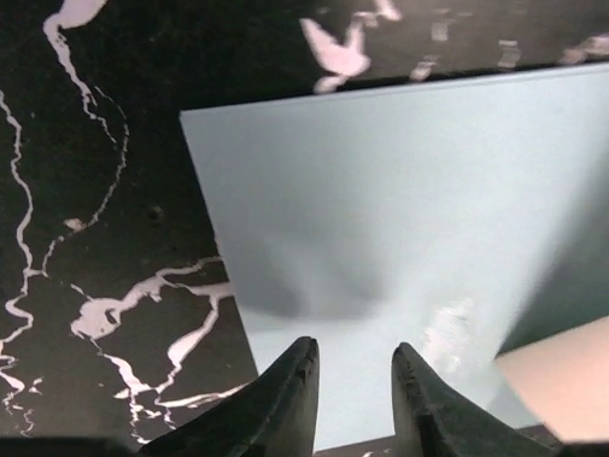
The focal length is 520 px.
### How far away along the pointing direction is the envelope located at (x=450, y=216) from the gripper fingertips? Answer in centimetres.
1.6 cm

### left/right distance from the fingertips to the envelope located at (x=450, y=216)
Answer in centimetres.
2.5 cm to the right

